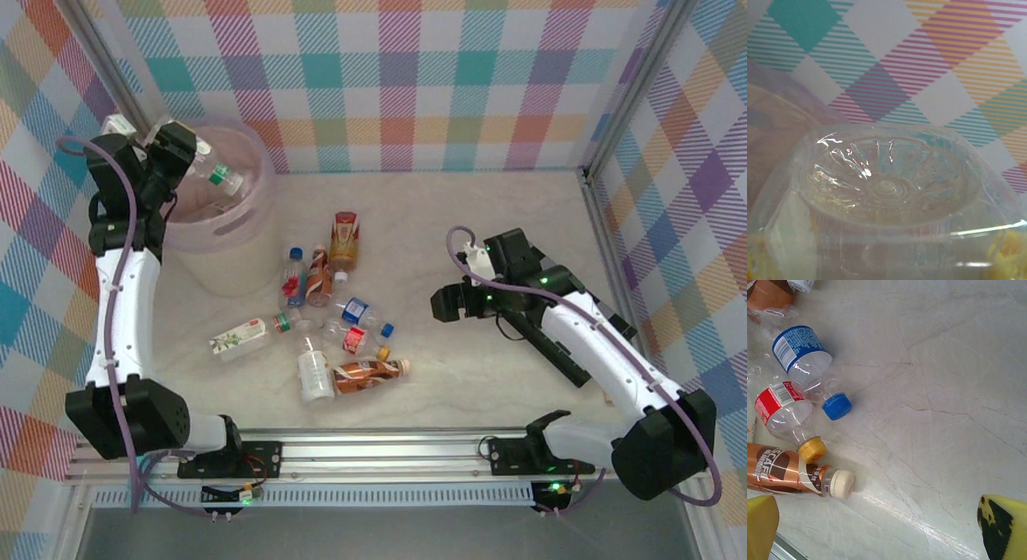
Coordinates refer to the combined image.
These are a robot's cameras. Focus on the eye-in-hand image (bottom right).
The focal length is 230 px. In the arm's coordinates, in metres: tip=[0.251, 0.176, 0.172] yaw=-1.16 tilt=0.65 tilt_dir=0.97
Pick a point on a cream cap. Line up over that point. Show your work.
Cream cap: pixel (842, 484)
Going straight down, the gripper lands at: (933, 465)
Error right in the image ≈ -0.096 m
Error up in the image ≈ -0.022 m
Image right, in the arm's axes = (cos(yaw), sin(yaw)) = (cos(-1.16), sin(-1.16)) = (0.399, -0.917)
Image up, in the arm's axes = (-sin(yaw), cos(yaw)) = (0.917, 0.399)
Move = error right × image right + error up × image up = -0.096 × (0.399, -0.917) + (-0.022) × (0.917, 0.399) = (-0.058, 0.079) m
Goal = tip + move = (0.251, 0.176) + (-0.058, 0.079) = (0.193, 0.255) m
Distance to move = √((-0.058)² + 0.079²) = 0.098 m
Lined up before the move (within 0.02 m)? 0.098 ≥ 0.02, so no
